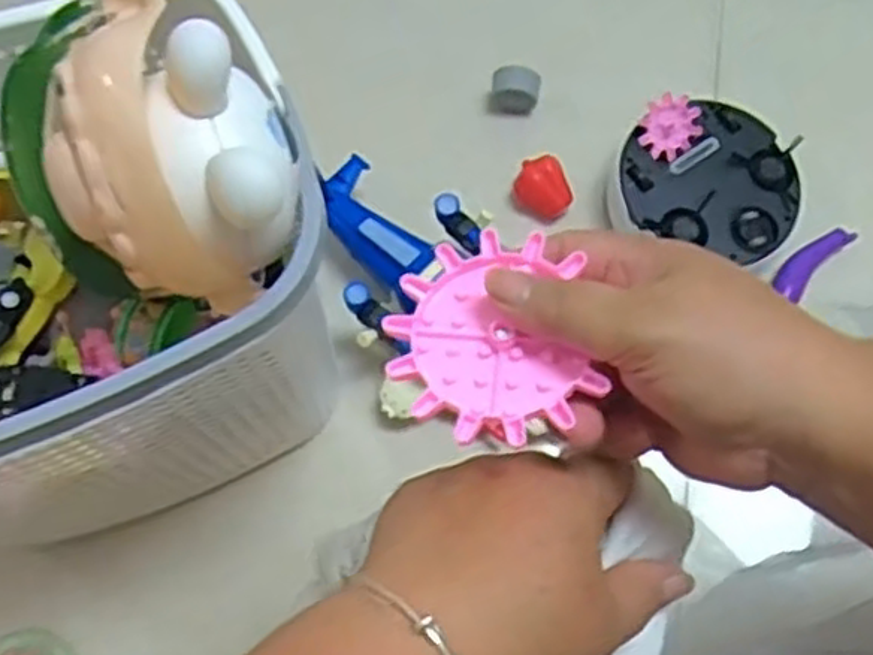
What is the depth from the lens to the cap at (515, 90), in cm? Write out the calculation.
Opposite edges: (490, 90), (539, 90)
True span parallel to the image plane ≈ 4.5 cm
Apparent span = 539 - 490 = 49 px
Focal length ≈ 960 px
Distance = focal length × true span / apparent span = 960 × 4.5 / 49 = 88.2 cm
